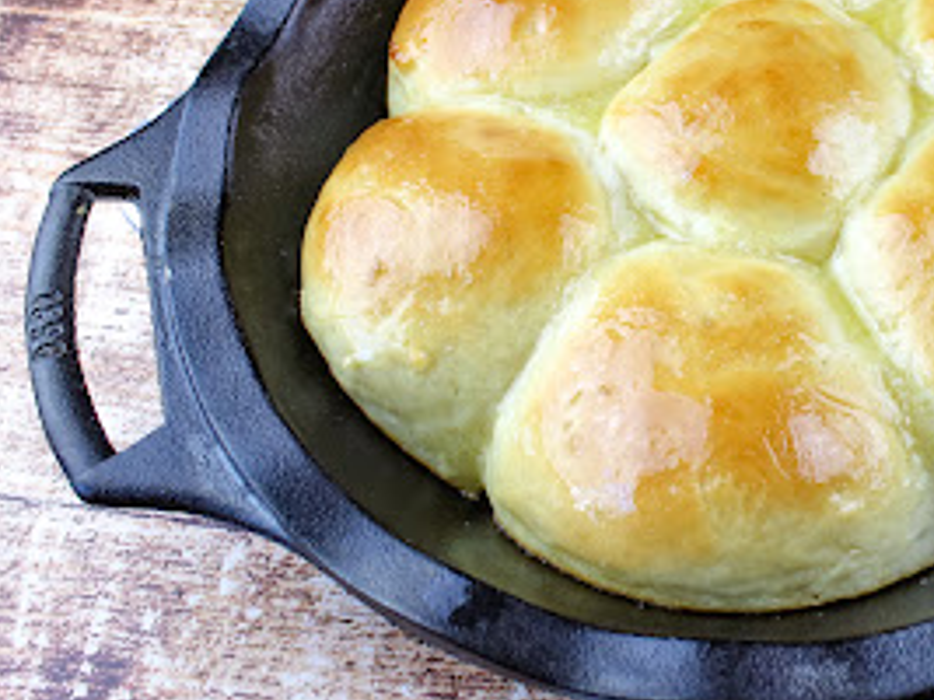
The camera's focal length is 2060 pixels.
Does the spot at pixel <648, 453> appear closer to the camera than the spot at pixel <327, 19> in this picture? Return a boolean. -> True
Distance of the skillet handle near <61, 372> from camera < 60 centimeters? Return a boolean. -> True
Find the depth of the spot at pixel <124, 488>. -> Approximately 43.8 centimeters
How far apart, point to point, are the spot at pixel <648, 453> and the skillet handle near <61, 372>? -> Approximately 13.2 centimeters
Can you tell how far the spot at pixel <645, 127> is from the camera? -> Approximately 47.4 centimeters
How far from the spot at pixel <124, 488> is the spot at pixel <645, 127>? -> Approximately 13.9 centimeters
